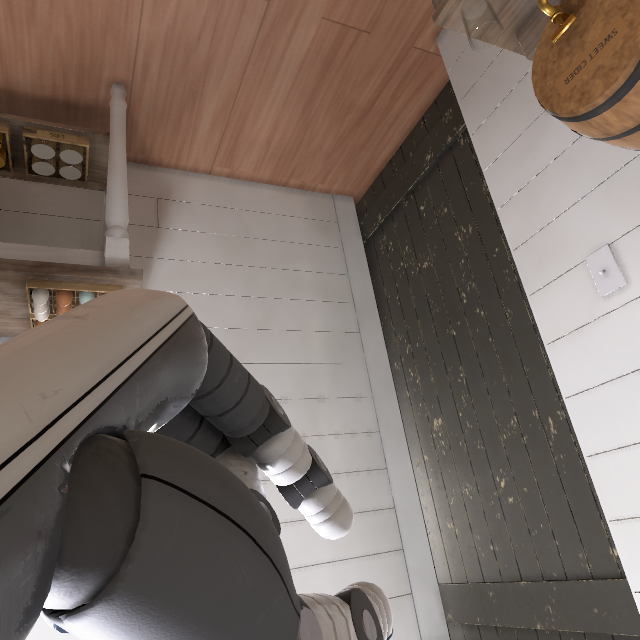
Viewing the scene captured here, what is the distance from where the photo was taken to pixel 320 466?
225 millimetres

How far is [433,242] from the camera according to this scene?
2.150m

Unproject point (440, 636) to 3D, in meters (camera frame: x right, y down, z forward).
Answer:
(0.443, 1.164, 1.899)

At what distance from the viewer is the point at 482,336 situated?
1868 mm

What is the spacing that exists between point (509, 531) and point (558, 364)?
26.41 inches

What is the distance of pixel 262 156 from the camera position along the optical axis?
235.9 centimetres

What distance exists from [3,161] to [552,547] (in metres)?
2.180

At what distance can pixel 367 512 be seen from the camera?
200.0cm

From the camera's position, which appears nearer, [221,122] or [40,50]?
[40,50]

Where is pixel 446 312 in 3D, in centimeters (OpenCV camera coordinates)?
(50.4, -3.0, 205.6)

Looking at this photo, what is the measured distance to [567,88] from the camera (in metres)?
0.944

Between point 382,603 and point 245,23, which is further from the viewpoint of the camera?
point 245,23

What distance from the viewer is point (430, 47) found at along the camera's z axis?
1966 millimetres

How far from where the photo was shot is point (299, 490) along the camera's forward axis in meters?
0.222

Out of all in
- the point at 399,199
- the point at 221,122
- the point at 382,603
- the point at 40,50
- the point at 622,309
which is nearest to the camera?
the point at 382,603

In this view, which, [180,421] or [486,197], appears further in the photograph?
[486,197]

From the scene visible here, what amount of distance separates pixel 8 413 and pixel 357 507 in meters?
2.042

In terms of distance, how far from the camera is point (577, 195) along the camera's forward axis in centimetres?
135.5

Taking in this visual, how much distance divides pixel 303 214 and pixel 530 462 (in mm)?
1521

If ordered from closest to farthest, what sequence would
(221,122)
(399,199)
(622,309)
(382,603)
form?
1. (382,603)
2. (622,309)
3. (221,122)
4. (399,199)

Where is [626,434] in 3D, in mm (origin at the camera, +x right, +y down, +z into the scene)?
(717, 268, 1209)

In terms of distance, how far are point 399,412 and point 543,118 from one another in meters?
1.289

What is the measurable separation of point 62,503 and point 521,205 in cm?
161.8
